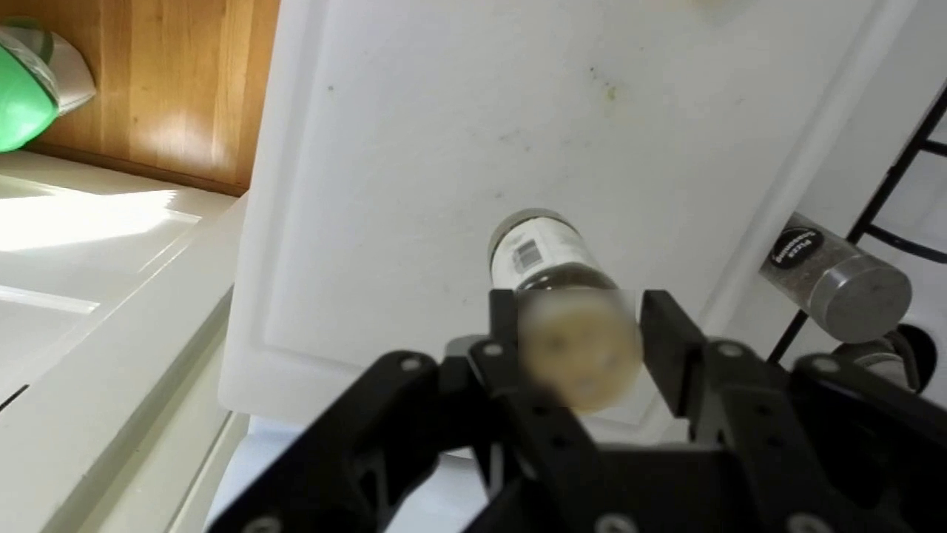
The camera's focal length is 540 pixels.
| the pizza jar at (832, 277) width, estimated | 44 mm. |
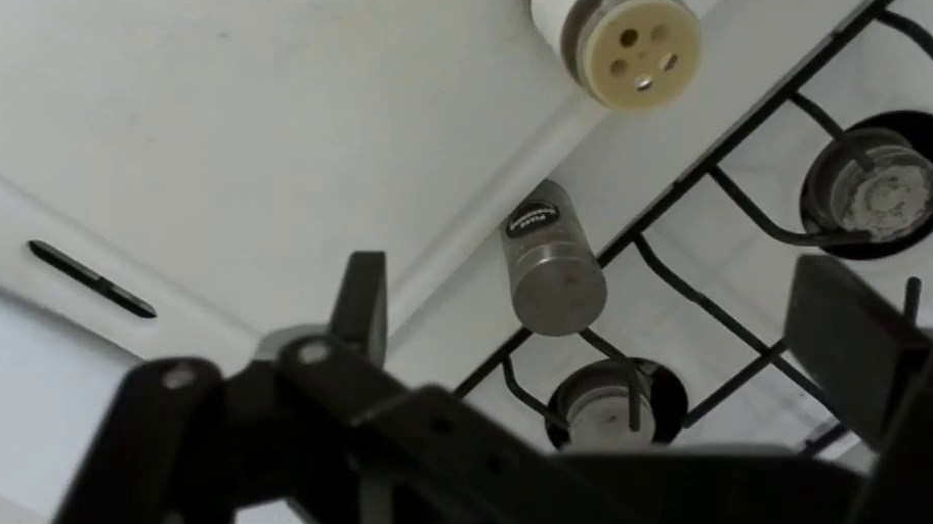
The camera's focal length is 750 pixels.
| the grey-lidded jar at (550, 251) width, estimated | 40 mm. |
